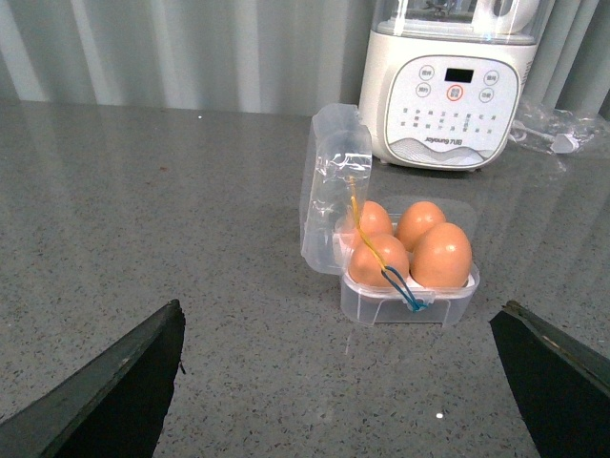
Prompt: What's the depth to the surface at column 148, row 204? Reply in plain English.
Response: Estimated at 42.6 centimetres.

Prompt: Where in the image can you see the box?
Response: column 410, row 303

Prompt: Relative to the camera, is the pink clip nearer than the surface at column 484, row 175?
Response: I can't spot any pink clip.

